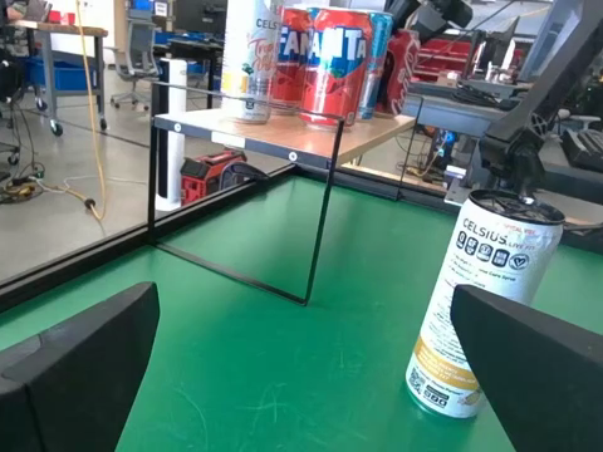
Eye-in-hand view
The gap between the jaw tips and the lone white can @ (483, 266) is about 17.4 centimetres.
The red shelf can @ (339, 63) sits 43.3 centimetres from the camera.
Centering the claw on the red shelf can @ (339, 63) means moving it 6.3 centimetres right and 7.5 centimetres up.
